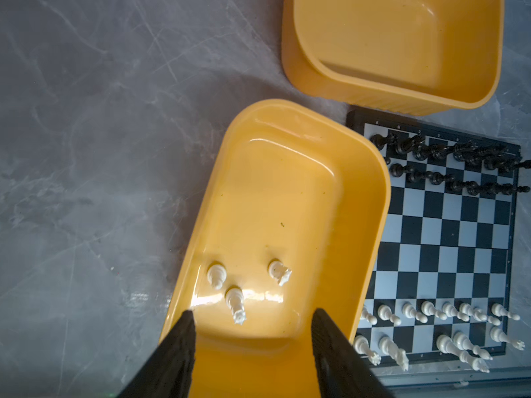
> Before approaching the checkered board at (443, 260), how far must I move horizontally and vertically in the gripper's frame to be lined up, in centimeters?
Move the gripper 25 centimetres to the right and 11 centimetres down.
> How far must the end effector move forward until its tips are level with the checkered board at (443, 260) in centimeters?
Approx. 16 centimetres.
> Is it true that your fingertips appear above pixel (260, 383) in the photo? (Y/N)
Y.
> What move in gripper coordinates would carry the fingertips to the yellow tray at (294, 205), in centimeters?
The TCP reaches the yellow tray at (294, 205) after a tool-frame translation of 5 centimetres to the right, 4 centimetres down and 16 centimetres forward.
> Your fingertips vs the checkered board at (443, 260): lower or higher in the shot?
The fingertips are lower in the shot.
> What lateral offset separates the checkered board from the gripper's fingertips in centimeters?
About 25 centimetres to the right, I think.
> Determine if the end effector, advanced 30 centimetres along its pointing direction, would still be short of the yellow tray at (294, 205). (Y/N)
N
